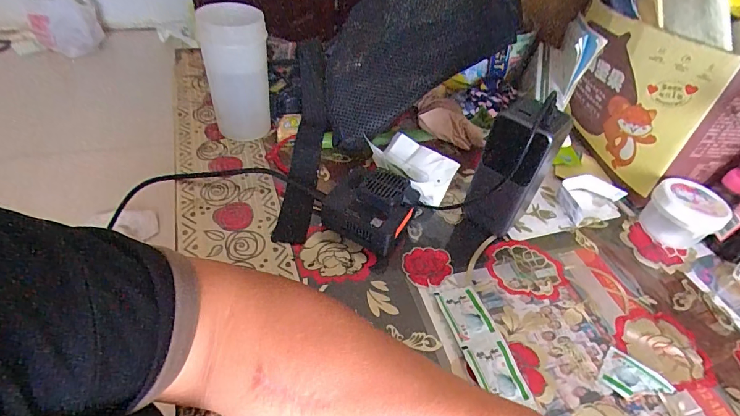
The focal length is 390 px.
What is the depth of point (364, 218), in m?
0.370
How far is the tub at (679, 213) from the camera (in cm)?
42.9
